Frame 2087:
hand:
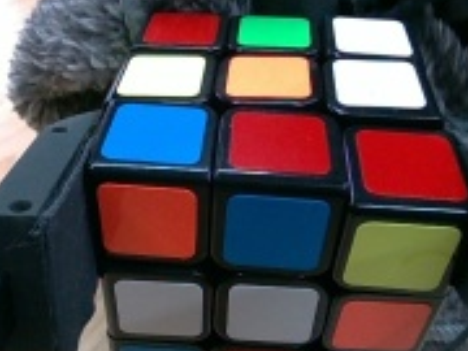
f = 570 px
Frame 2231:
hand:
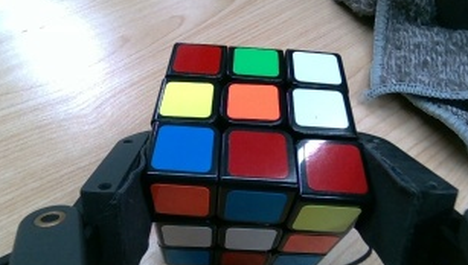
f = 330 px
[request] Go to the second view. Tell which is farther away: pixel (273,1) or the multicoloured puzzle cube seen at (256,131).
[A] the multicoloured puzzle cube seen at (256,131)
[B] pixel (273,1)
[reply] B
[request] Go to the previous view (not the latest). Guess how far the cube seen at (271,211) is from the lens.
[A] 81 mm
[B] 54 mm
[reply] A
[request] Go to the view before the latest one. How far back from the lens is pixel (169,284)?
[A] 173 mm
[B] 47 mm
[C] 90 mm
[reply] C
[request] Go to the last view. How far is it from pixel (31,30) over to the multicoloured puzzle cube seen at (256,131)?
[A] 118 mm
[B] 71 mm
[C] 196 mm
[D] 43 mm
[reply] C
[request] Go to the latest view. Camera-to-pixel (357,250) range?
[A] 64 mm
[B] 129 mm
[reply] B
